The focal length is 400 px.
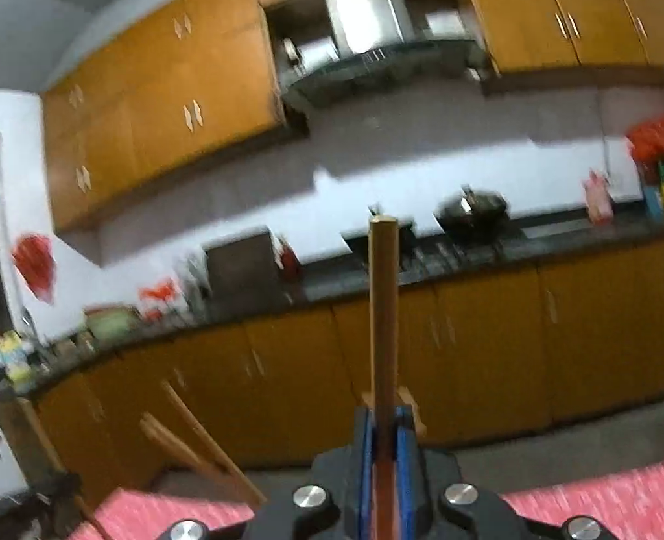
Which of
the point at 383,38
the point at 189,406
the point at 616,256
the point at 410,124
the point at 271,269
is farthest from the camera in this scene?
the point at 271,269

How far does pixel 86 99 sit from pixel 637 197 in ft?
9.98

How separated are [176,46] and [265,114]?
690mm

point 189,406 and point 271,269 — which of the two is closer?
point 189,406

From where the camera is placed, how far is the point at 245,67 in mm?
1601

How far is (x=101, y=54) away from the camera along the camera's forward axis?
179.2 centimetres

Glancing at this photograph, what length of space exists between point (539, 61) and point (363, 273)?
46.19 inches

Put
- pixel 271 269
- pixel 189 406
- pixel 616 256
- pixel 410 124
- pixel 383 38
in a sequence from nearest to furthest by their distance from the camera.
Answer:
pixel 616 256
pixel 383 38
pixel 189 406
pixel 410 124
pixel 271 269

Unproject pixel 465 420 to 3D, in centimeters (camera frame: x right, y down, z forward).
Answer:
(50.8, 57.7, 139.5)

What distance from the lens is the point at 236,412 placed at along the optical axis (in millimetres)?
1621

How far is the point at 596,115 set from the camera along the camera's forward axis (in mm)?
1576

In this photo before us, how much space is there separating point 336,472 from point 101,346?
2.08 meters

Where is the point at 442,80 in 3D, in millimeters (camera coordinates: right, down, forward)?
(510, -950, 1760)

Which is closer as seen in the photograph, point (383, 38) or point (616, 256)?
point (616, 256)

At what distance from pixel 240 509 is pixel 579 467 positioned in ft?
3.94

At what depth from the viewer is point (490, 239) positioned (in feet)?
5.03

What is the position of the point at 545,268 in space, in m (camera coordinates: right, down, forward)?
(0.732, -0.021, 1.243)

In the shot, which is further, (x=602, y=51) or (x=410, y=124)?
(x=410, y=124)

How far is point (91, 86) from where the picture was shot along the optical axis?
1834 mm

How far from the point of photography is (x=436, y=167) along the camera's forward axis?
1825mm

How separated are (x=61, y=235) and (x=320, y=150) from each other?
171.0 centimetres

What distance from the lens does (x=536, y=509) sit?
34.8 cm

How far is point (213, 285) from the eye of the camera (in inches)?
83.12
